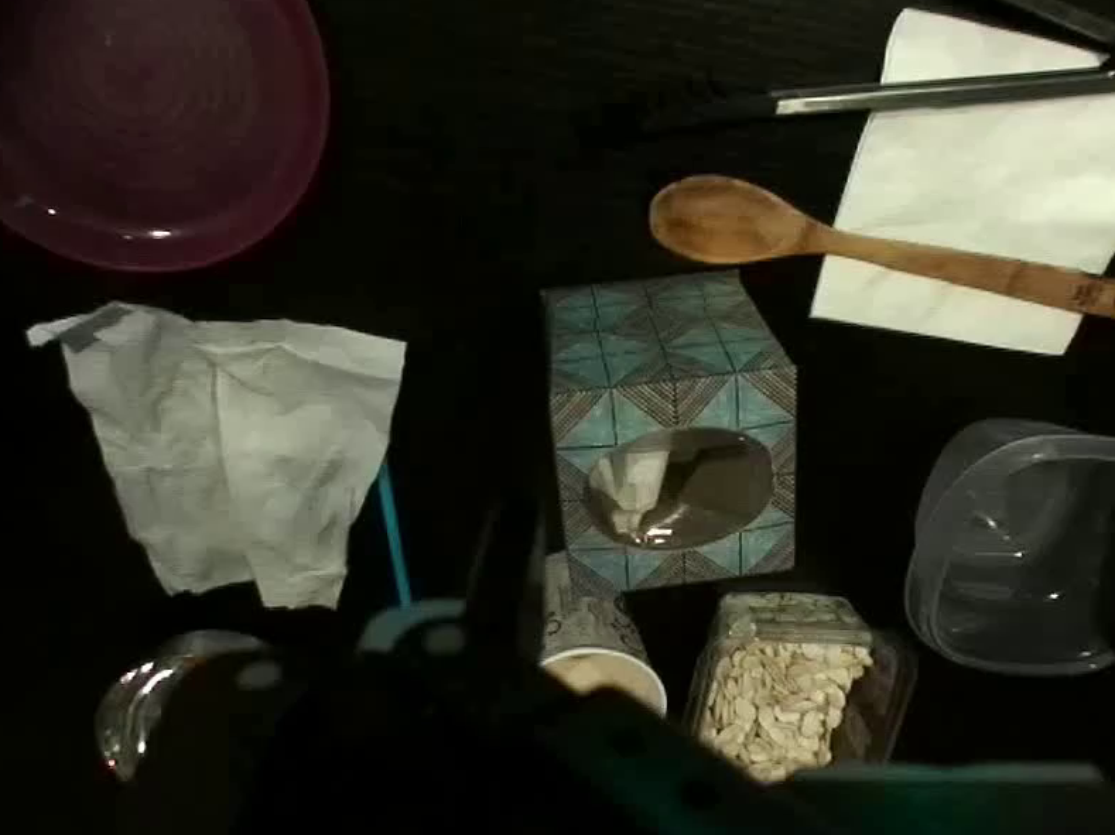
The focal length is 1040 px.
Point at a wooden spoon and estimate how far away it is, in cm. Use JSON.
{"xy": [729, 219], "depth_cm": 55.1}
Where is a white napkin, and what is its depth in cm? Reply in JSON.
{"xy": [994, 177], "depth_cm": 56.1}
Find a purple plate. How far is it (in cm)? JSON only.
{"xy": [134, 78], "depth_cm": 48.9}
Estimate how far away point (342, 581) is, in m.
0.632
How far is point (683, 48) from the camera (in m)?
0.513
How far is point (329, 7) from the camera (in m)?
0.486
